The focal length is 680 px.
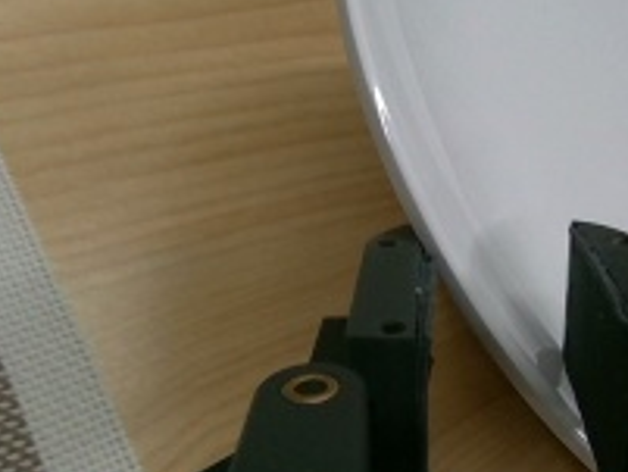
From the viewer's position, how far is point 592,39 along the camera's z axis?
0.17m

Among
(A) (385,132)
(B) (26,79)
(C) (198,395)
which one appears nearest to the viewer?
(A) (385,132)

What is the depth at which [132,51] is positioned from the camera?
0.18 m

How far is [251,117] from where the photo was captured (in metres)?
0.19

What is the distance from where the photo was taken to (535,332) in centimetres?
10.0

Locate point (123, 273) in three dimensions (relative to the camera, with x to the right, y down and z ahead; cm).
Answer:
(-3.9, 0.8, 15.4)

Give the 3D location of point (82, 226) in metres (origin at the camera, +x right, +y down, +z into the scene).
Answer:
(-0.048, -0.002, 0.155)

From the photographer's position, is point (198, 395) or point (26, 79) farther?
point (26, 79)

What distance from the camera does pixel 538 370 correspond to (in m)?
0.09

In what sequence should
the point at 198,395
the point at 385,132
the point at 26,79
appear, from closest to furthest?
1. the point at 385,132
2. the point at 198,395
3. the point at 26,79

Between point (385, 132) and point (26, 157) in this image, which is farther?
point (26, 157)

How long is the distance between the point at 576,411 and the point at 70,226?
0.11 meters

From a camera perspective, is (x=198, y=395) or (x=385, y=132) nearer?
(x=385, y=132)

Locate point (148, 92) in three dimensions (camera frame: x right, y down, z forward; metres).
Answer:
(-0.040, -0.036, 0.179)

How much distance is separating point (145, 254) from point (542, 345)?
93 mm

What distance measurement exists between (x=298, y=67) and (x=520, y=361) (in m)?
0.14

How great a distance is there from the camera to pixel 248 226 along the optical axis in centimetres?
17.2

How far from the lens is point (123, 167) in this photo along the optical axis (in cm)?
16.6

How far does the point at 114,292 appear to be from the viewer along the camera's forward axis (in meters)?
0.15

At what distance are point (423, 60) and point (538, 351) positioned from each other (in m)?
0.06

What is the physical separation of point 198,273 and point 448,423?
0.233ft

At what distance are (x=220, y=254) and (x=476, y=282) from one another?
84 millimetres

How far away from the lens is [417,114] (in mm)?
103
